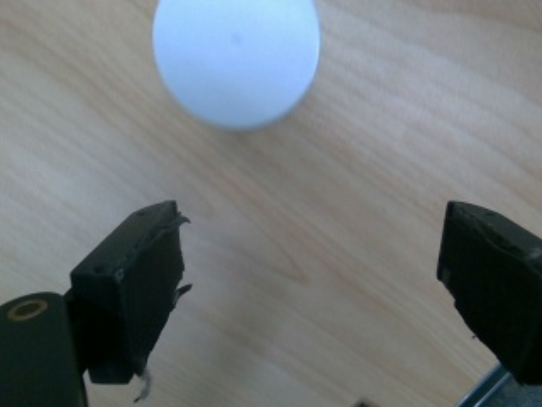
I'd like the distance from the camera to the round white cap at [236, 55]. In mm, please. A rough figure will do.
89

Kindly provide the distance between the spot at [446, 65] and the spot at [14, 280]. In mm, please. A rough figure will do.
195

How far off is the round white cap at [236, 55] from the spot at [537, 180]? In mm, please. A rough figure will do.
133

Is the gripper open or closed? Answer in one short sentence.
The gripper is open.

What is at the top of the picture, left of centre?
A round, pale bluish-white object

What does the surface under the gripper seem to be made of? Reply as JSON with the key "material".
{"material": "wood"}

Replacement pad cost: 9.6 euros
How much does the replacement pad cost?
9.6 euros

